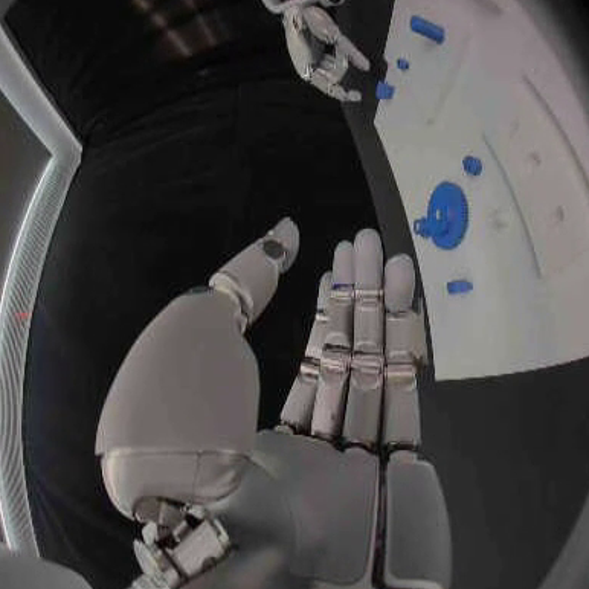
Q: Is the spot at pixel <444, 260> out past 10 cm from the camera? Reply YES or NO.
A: YES.
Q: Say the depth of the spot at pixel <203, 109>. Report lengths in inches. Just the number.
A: 35.1
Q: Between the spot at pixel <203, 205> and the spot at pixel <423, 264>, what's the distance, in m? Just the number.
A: 0.731
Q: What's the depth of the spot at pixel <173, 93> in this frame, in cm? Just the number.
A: 90.5
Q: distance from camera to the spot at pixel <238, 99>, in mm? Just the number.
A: 903
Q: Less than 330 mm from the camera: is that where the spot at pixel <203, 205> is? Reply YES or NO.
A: NO.
